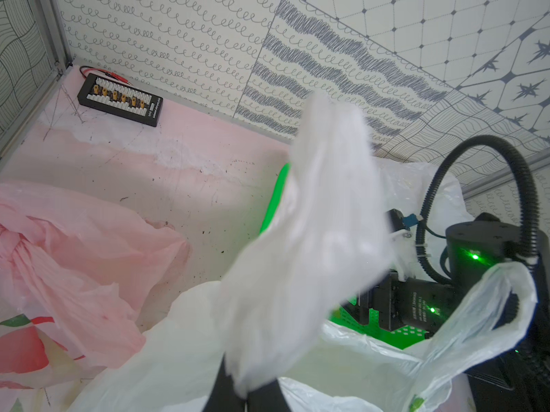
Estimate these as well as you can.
> What would you say the width of the black connector board is, in millimeters? Reply in plain English.
Probably around 69 millimetres.
> distance camera the black connector board
Answer in millimeters. Reply in plain English.
About 454 millimetres.
